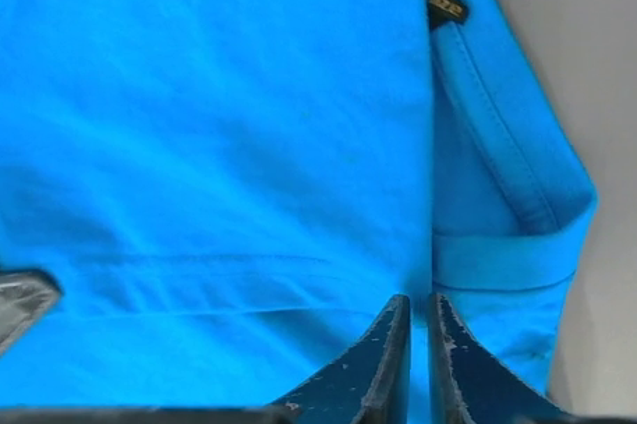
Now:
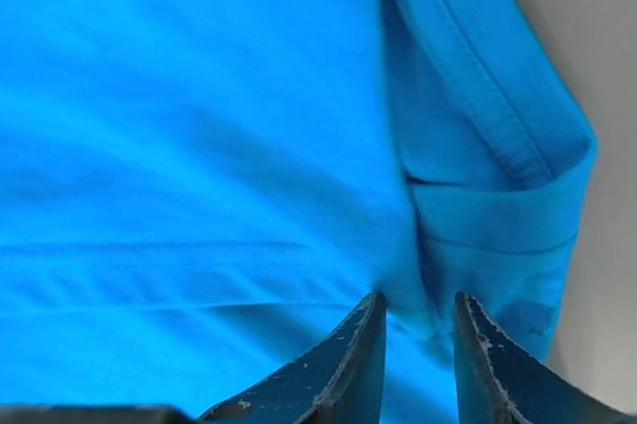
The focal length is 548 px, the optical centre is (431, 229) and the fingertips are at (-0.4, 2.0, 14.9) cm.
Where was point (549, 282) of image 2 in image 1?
[549, 312]
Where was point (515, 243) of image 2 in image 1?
[521, 281]
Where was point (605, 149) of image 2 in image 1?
[605, 202]
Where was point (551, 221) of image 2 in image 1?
[553, 261]
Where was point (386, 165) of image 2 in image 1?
[420, 202]
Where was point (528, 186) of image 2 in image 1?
[535, 230]
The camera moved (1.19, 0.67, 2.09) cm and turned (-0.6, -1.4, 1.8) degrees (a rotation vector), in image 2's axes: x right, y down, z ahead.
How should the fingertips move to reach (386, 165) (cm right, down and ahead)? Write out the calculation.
Same point in image 1: (420, 202)
Lens distortion: small
Without the rotation = (420, 202) rotated by (0.6, 1.4, -1.8) degrees = (432, 196)
Parallax in x = 432 - 386 = 46 px
Pixels from centre = 432 - 431 = 1 px
Depth = (focal length · move right - pixels from centre · move ahead) / parallax = (548 · 1.19 - 1 · 2.09) / 46 = (652.12 - 2.09) / 46 = 650.03 / 46 = 14.1 cm
Right of the camera = (x - centre x) · depth / focal length = (386 - 431) · 14.1 / 548 = -1.2 cm
Down from the camera = (y - centre y) · depth / focal length = (165 - 229) · 14.1 / 548 = -1.6 cm
From the fingertips = (right, down, depth) - fingertips = (-1.2, -1.6, 14.1) - (-0.4, 2.0, 14.9) = (-0.8, -3.6, -0.8) cm
Would the fingertips close on that exact spot? no
